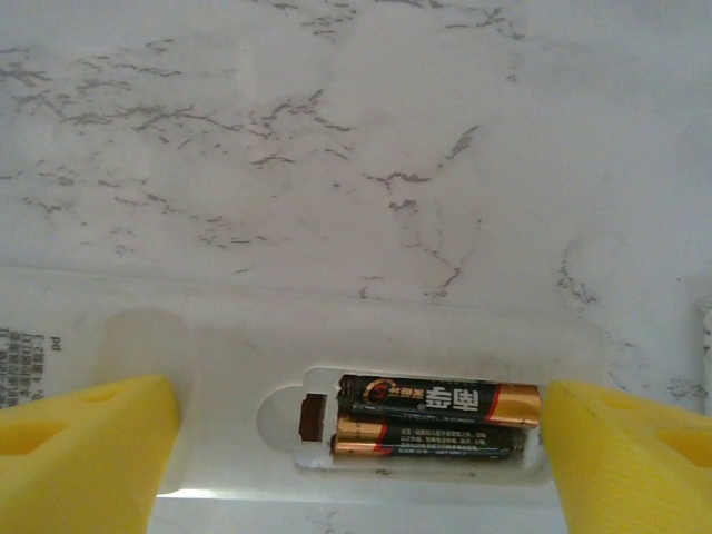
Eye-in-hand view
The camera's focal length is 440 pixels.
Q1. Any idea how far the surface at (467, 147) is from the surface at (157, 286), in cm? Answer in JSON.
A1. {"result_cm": 8.0}

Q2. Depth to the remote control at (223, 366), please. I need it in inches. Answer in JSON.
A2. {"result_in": 3.6}

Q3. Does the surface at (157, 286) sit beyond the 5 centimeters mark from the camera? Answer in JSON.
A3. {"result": true}

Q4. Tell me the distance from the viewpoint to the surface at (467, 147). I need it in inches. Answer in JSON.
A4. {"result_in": 4.3}

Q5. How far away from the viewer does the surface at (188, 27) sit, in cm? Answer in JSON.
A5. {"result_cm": 9.8}

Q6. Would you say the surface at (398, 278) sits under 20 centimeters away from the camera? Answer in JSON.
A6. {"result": true}

